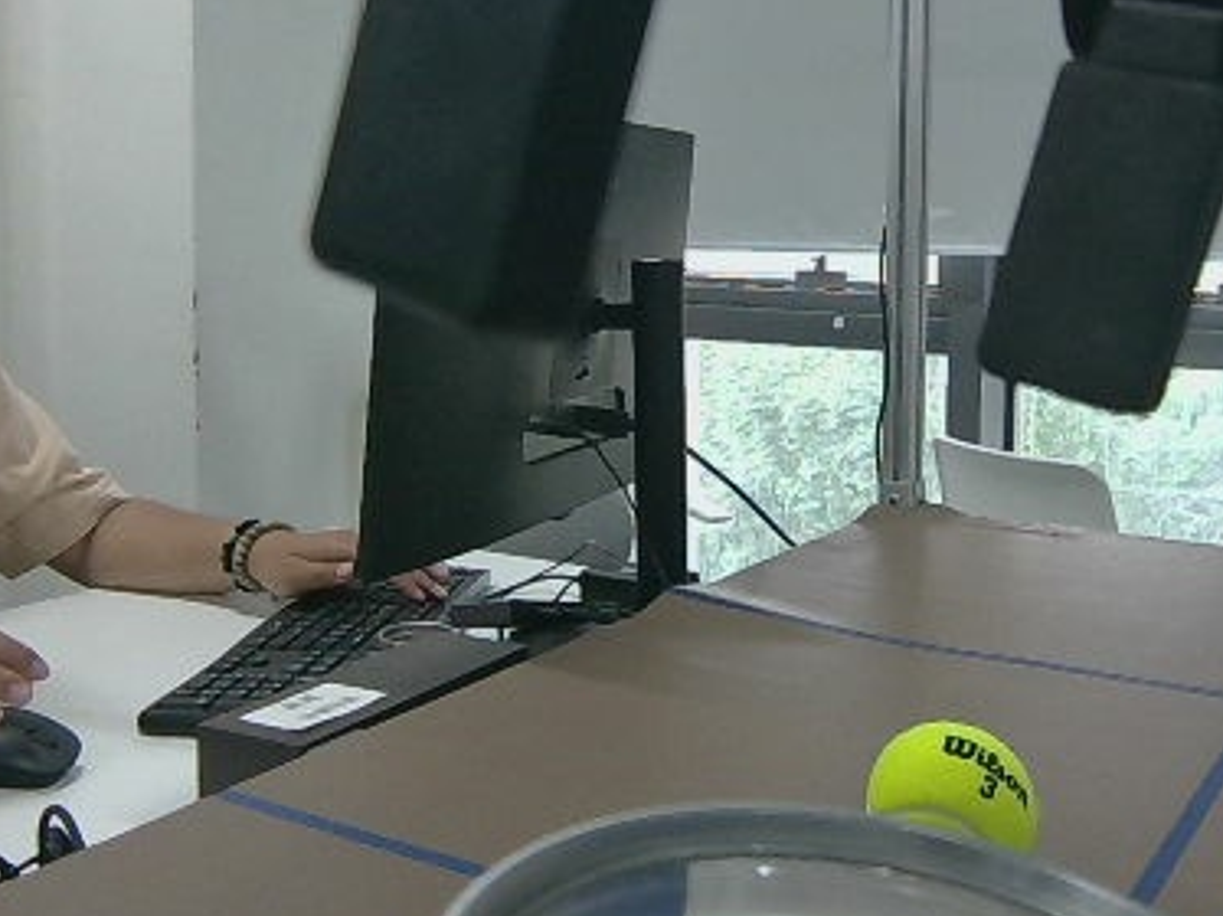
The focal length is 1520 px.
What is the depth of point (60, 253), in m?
2.296
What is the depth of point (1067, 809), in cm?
69.9
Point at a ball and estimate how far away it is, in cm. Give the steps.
Position in the image: (943, 773)
Edge pixels: (877, 757), (1038, 799)
Size in the image = sqrt((1038 - 877)^2 + (799 - 757)^2) = 166 px
Physical size: about 6.6 cm
Depth = focal length * physical size / size in the image = 1520 * 6.6 / 166 = 60.4 cm
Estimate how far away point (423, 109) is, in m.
0.108
